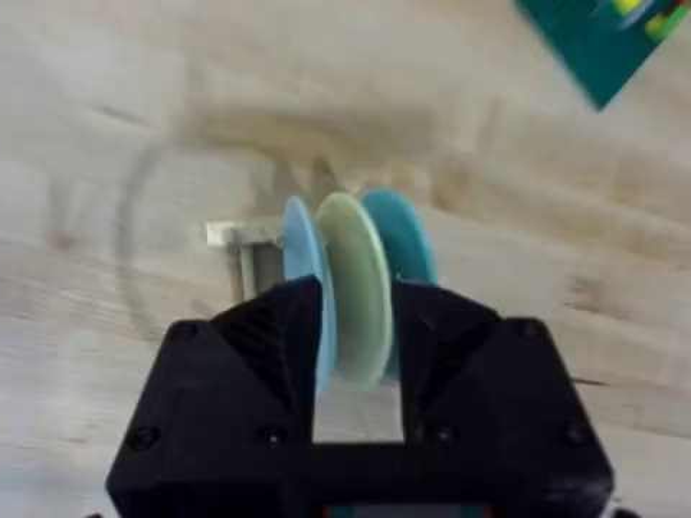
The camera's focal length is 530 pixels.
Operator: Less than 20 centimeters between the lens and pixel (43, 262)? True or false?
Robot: false
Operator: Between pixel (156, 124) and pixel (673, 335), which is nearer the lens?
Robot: pixel (156, 124)
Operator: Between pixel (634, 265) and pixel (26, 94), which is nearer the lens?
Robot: pixel (26, 94)
